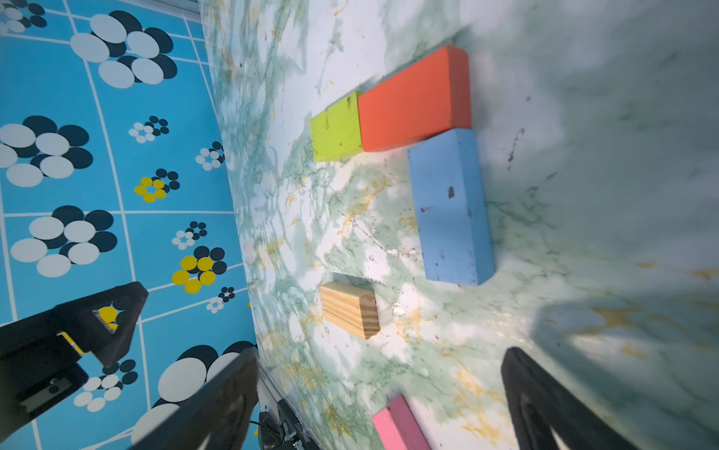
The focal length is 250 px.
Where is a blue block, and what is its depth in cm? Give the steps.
Location: (445, 177)
Edge pixels: (417, 214), (484, 204)
Span in pixels = sqrt((484 - 417)^2 + (214 - 204)^2) = 68 px
True span ≈ 2.9 cm
Depth = focal length * true span / span in pixels = 250 * 2.9 / 68 = 10.7 cm
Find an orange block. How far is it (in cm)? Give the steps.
Location: (418, 105)
Edge pixels: (406, 68), (425, 138)
Span in pixels = sqrt((425 - 406)^2 + (138 - 68)^2) = 73 px
True span ≈ 3.1 cm
Depth = focal length * true span / span in pixels = 250 * 3.1 / 73 = 10.6 cm
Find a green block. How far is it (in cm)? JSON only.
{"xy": [335, 124], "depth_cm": 16.2}
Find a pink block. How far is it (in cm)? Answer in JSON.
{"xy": [395, 424], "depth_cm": 15.8}
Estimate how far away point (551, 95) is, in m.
0.088
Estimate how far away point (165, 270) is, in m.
0.505
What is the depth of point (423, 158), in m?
0.113
